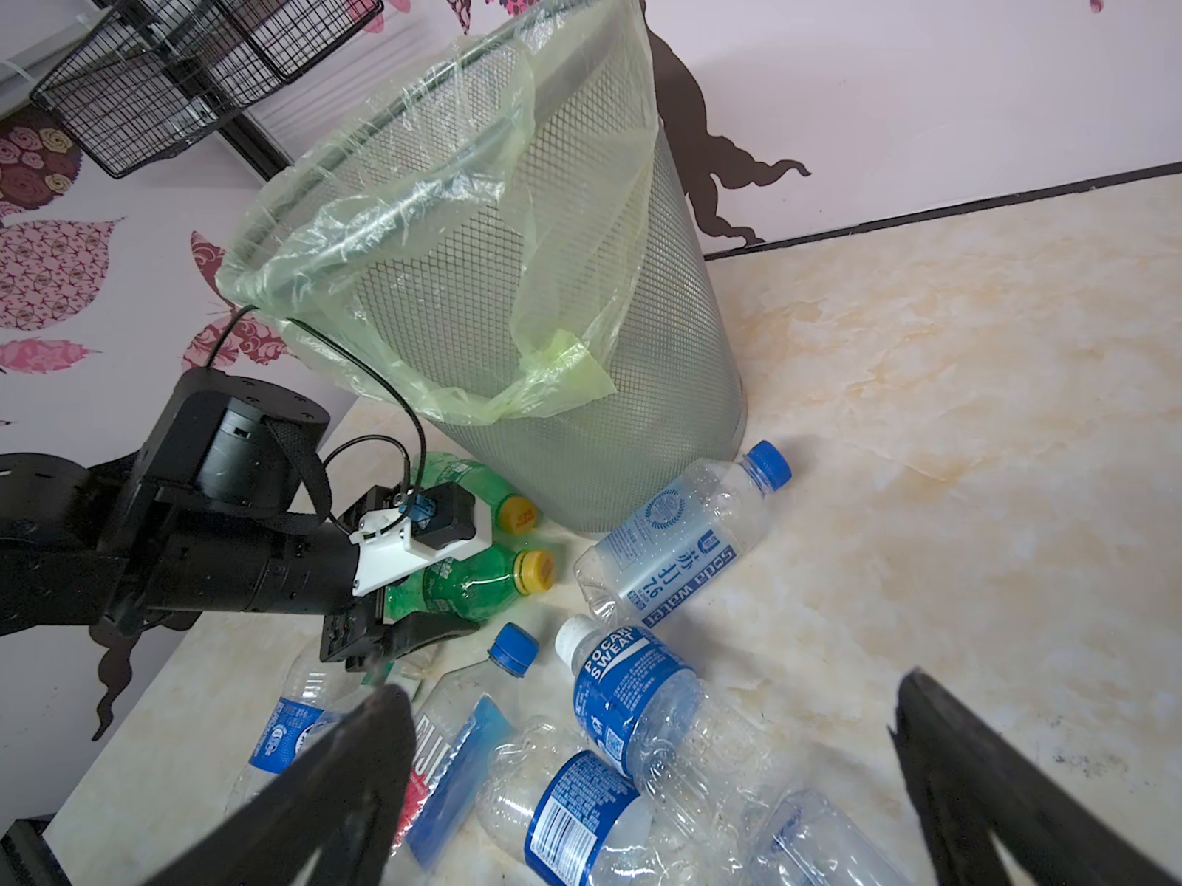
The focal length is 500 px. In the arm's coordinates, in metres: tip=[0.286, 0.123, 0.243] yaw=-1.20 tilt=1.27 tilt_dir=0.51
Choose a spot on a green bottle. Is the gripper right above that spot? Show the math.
Green bottle: pixel (473, 585)
Going straight down, the gripper lands at: (823, 835)
Gap right in the image ~ -0.224 m
Gap up in the image ~ 0.152 m
Image right, in the arm's axes = (cos(yaw), sin(yaw)) = (cos(-1.20), sin(-1.20)) = (0.362, -0.932)
Image up, in the arm's axes = (-sin(yaw), cos(yaw)) = (0.932, 0.362)
Move = gap right * image right + gap up * image up = -0.224 * (0.362, -0.932) + 0.152 * (0.932, 0.362) = (0.061, 0.264) m
New position = tip + move = (0.286, 0.123) + (0.061, 0.264) = (0.347, 0.387) m
Length of the move = sqrt(0.061**2 + 0.264**2) = 0.271 m
Lined up (within 0.02 m)? 0.271 >= 0.02, so no
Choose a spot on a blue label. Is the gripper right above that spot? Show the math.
Blue label: pixel (586, 798)
Going straight down, the gripper lands at: (823, 835)
Gap right in the image ~ -0.115 m
Gap up in the image ~ 0.019 m
Image right, in the arm's axes = (cos(yaw), sin(yaw)) = (cos(-1.20), sin(-1.20)) = (0.362, -0.932)
Image up, in the arm's axes = (-sin(yaw), cos(yaw)) = (0.932, 0.362)
Move = gap right * image right + gap up * image up = -0.115 * (0.362, -0.932) + 0.019 * (0.932, 0.362) = (-0.024, 0.114) m
New position = tip + move = (0.286, 0.123) + (-0.024, 0.114) = (0.262, 0.237) m
Length of the move = sqrt((-0.024)**2 + 0.114**2) = 0.116 m
Lined up (within 0.02 m)? 0.116 >= 0.02, so no
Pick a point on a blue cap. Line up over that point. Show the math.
Blue cap: pixel (518, 647)
Going straight down, the gripper lands at: (823, 835)
Gap right in the image ~ -0.184 m
Gap up in the image ~ 0.107 m
Image right, in the arm's axes = (cos(yaw), sin(yaw)) = (cos(-1.20), sin(-1.20)) = (0.362, -0.932)
Image up, in the arm's axes = (-sin(yaw), cos(yaw)) = (0.932, 0.362)
Move = gap right * image right + gap up * image up = -0.184 * (0.362, -0.932) + 0.107 * (0.932, 0.362) = (0.033, 0.210) m
New position = tip + move = (0.286, 0.123) + (0.033, 0.210) = (0.319, 0.333) m
Length of the move = sqrt(0.033**2 + 0.210**2) = 0.213 m
Lined up to begin with (within 0.02 m)? 0.213 >= 0.02, so no
